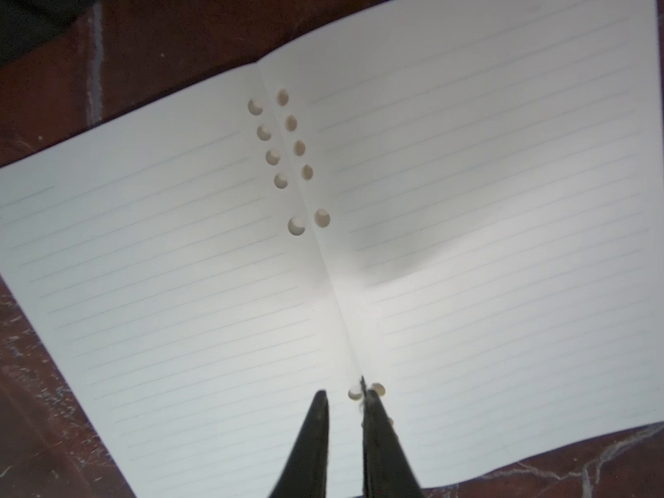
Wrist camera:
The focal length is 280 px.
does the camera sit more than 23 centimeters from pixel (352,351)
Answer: nope
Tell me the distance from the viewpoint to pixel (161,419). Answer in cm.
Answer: 15.7 centimeters
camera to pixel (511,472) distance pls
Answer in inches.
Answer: 6.1 inches
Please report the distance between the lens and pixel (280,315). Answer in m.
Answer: 0.136 meters
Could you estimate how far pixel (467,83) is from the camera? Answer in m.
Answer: 0.107 meters
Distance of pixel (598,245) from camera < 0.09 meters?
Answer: nope
